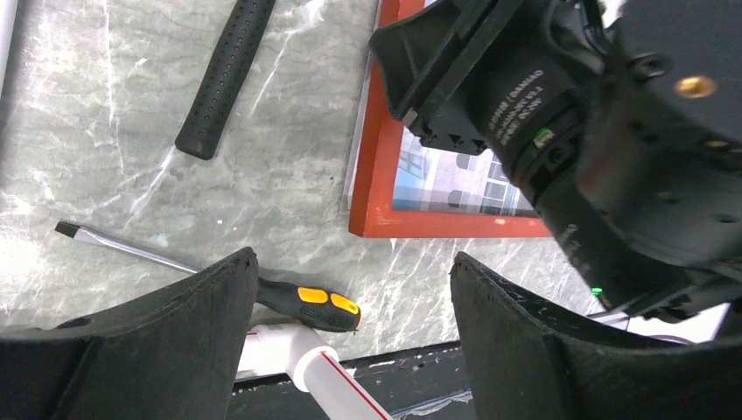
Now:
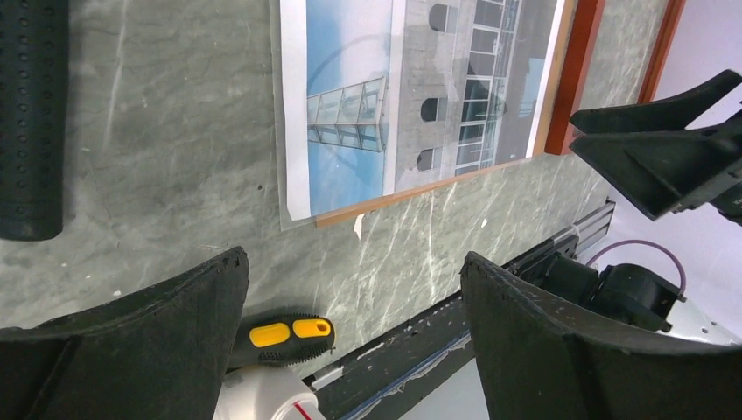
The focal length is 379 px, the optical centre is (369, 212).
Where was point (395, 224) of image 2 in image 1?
[422, 247]
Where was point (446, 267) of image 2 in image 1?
hidden
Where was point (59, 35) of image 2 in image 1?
[255, 42]
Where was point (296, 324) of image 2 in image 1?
[333, 295]
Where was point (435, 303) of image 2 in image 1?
[445, 341]
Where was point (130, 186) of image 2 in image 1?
[254, 147]
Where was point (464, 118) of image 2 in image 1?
[490, 176]
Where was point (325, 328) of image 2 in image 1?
[354, 308]
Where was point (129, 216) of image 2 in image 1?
[246, 168]
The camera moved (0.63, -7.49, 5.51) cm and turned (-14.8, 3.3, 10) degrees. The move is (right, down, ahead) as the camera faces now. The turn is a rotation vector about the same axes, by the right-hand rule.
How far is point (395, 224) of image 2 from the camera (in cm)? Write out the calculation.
Same point in image 1: (422, 247)
Lens distortion: small
Corrected for the turn = (422, 247) rotated by (14.8, -3.3, -10) degrees = (397, 141)
Shift in y = 141 - 224 = -83 px
Pixels from centre = 141 - 212 = -71 px
Depth = (focal length · move down - pixels from centre · move ahead) / shift = (379 · (-7.49) - (-71) · 5.51) / (-83) = (-2838.71 - (-391.21)) / (-83) = -2447.5 / (-83) = 29.5 cm
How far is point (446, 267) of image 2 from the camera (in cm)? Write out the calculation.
Same point in image 1: hidden, so can't triangulate
Estimated depth ≈ 37.2 cm
